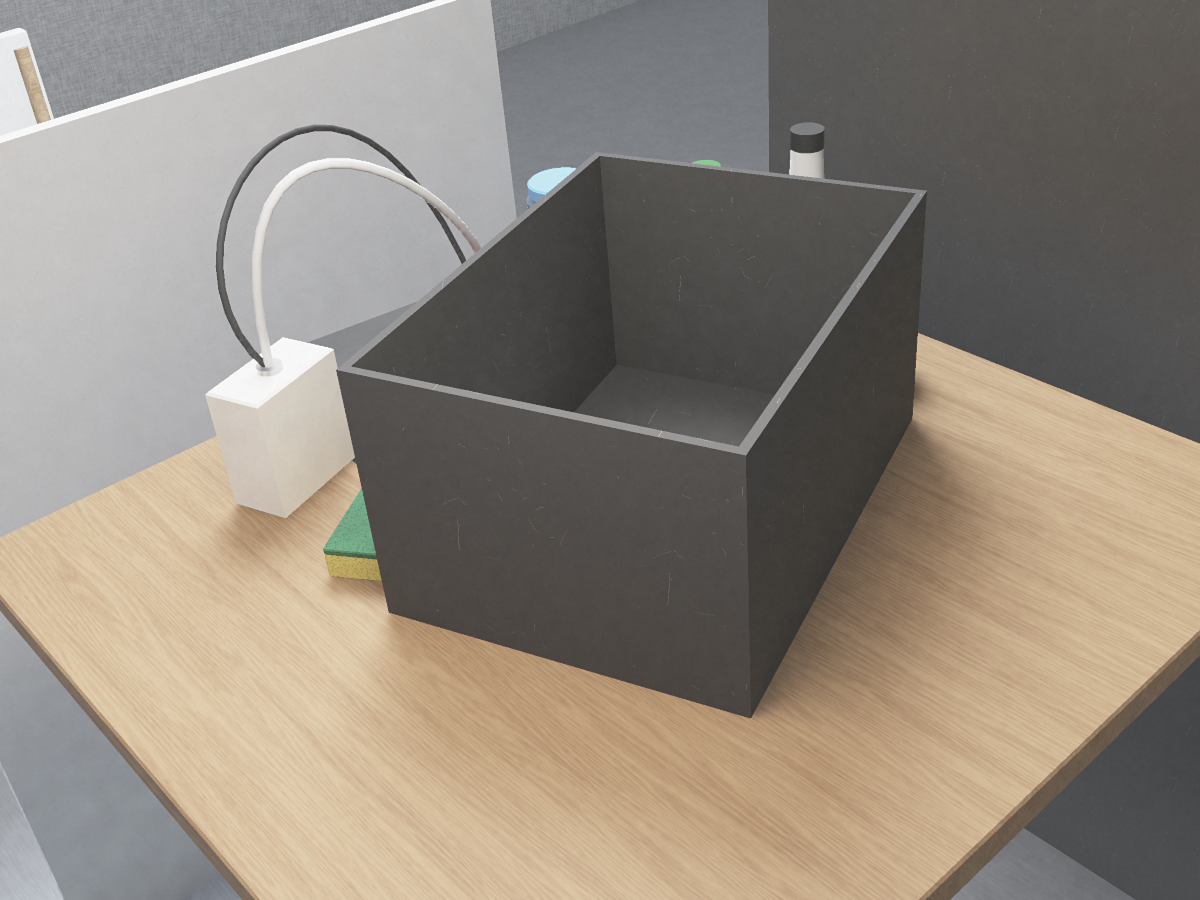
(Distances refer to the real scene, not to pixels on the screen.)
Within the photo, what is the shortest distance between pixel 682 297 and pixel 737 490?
458 millimetres

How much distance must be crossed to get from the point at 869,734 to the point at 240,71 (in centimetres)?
100.3

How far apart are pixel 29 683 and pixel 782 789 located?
106.0cm

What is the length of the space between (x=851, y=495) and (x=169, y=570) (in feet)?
1.835

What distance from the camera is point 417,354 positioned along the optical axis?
1.003 meters

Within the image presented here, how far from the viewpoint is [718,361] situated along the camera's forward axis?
127.2cm

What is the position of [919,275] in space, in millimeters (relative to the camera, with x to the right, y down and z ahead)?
(267, -146, 1130)

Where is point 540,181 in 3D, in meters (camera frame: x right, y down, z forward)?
(-0.063, -0.283, 1.429)

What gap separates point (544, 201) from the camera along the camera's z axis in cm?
113.5

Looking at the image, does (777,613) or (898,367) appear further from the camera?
(898,367)

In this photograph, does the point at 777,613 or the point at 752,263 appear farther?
the point at 752,263

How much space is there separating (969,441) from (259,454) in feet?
1.999

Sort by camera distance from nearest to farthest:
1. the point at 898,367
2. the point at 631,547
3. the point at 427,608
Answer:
the point at 631,547, the point at 427,608, the point at 898,367

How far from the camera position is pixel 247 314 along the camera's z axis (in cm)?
159.4

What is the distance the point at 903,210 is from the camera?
1.105 metres

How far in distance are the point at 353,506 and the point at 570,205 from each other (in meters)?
0.320

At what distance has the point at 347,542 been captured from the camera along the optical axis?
1.082 meters

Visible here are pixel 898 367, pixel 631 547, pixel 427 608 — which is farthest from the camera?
pixel 898 367

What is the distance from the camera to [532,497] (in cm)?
90.9

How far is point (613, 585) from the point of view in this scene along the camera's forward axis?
920 mm

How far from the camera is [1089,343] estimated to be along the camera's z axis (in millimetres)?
1448

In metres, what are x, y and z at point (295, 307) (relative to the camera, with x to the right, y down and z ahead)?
(-0.368, -0.172, 1.635)

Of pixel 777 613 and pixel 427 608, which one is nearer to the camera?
pixel 777 613
